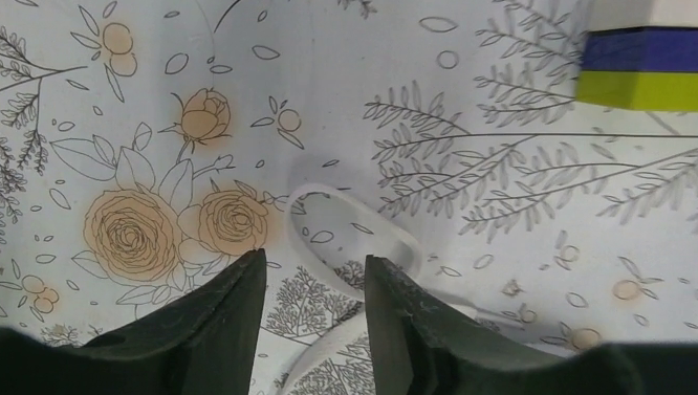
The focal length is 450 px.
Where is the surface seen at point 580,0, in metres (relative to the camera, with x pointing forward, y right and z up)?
(0.143, 0.070, 0.060)

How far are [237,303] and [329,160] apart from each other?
69 mm

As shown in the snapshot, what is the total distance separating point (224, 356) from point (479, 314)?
0.370 ft

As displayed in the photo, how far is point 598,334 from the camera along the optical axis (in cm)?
17.6

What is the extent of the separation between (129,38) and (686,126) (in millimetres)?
185

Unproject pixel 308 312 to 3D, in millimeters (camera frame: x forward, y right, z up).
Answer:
(176, -16, -45)

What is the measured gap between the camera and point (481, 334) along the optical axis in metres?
0.085

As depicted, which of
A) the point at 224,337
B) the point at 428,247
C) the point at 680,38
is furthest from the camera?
the point at 428,247

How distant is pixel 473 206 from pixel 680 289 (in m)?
0.083

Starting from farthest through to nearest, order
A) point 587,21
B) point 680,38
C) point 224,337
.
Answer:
point 587,21, point 680,38, point 224,337

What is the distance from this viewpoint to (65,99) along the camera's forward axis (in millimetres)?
154

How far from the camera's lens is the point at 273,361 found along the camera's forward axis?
18.3 centimetres

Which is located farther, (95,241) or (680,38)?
(95,241)

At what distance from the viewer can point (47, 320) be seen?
0.180m

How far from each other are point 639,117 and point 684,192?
32 millimetres

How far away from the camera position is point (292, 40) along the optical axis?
14.7 centimetres

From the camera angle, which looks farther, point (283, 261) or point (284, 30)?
point (283, 261)

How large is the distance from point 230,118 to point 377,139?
0.052 meters

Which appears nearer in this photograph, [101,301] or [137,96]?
[137,96]

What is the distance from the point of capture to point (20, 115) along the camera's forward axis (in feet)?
0.510

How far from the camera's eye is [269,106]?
0.503 ft

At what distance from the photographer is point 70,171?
0.529ft

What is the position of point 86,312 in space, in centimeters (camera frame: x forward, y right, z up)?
(17.9, -11.0, -4.8)
